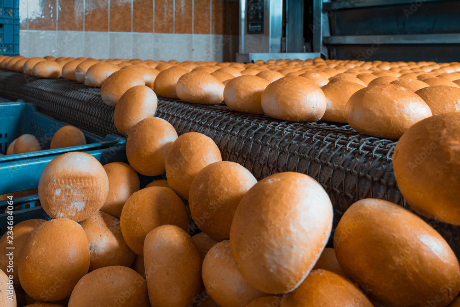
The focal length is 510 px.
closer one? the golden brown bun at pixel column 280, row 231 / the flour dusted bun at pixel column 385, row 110 The golden brown bun
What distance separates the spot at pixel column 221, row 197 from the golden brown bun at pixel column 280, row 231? 5.0 inches
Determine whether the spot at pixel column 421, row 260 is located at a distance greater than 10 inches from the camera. Yes
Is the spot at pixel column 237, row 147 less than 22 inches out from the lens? No
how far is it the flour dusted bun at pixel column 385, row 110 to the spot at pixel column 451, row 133 4.9 inches
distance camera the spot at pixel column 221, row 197 24.5 inches
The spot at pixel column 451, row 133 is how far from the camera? 20.5 inches
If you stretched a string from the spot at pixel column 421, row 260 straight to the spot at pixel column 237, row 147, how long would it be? 13.0 inches
